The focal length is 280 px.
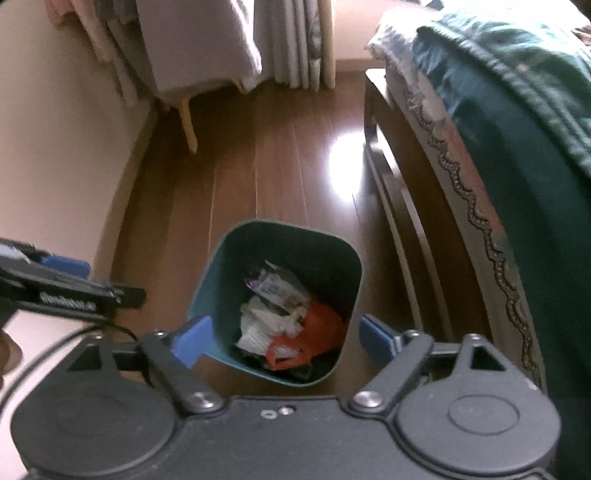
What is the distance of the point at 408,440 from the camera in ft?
0.130

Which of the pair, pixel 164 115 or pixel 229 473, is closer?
pixel 229 473

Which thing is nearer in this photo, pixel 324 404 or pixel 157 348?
pixel 324 404

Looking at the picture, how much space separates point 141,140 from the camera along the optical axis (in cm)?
89.7

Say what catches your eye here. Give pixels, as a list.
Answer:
- bin (203, 287)

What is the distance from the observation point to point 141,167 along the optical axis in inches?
33.03

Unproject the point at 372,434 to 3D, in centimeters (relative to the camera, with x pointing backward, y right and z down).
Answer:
(-4.3, 1.5, 3.8)

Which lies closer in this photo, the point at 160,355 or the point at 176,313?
the point at 160,355

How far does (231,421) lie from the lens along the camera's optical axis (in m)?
0.047

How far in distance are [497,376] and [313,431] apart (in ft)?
0.176

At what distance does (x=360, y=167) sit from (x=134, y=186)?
70.0cm

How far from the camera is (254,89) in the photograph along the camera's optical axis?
0.990 m

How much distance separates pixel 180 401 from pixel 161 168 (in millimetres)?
909

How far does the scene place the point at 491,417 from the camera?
1.57 inches

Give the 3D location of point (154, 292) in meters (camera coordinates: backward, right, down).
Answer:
(-0.608, -0.342, 0.122)

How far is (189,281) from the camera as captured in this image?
2.008 feet

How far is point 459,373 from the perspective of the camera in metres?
0.061

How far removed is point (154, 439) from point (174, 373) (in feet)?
0.088
